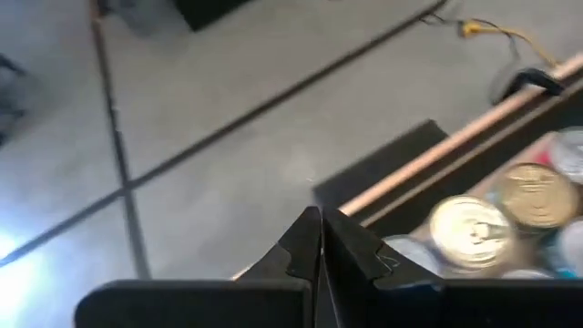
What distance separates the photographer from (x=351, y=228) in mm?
85

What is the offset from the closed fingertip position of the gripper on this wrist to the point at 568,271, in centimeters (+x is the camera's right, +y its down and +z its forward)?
(28.7, 9.3, 20.6)

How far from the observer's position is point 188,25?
231.8 cm

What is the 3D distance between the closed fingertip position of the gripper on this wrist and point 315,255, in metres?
0.041

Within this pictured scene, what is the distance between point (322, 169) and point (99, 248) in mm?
1262

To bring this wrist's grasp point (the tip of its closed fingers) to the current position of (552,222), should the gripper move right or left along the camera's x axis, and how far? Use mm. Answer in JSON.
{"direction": "right", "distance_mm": 289}

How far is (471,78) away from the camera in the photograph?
151.4cm

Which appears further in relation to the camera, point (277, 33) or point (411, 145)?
point (277, 33)

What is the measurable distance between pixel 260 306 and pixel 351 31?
206.7 centimetres

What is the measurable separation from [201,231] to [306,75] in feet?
3.548

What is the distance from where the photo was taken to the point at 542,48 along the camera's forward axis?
1491 mm

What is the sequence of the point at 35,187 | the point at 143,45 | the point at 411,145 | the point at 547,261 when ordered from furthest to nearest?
1. the point at 143,45
2. the point at 35,187
3. the point at 411,145
4. the point at 547,261

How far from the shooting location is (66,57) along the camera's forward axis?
8.243 feet

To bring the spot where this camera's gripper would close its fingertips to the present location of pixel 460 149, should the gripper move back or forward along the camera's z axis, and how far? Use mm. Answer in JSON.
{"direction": "forward", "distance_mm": 387}

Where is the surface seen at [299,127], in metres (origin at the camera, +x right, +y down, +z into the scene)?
(0.029, -0.220, 1.631)

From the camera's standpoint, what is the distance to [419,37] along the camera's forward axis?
5.628 feet

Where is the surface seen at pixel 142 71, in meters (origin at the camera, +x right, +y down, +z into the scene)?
(-1.131, -0.713, 2.187)

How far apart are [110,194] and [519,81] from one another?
1.929m

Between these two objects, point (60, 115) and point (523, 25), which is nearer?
point (523, 25)

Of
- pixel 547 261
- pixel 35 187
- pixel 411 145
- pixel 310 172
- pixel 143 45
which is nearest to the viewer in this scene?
pixel 547 261

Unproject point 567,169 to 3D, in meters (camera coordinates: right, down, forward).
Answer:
(0.339, 0.004, 0.361)

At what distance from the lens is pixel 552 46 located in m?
1.483

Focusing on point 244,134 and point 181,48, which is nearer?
point 244,134

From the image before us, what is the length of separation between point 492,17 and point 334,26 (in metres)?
0.903

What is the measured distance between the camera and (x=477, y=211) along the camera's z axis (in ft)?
1.114

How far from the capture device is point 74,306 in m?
1.450

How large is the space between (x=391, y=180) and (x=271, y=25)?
6.265 feet
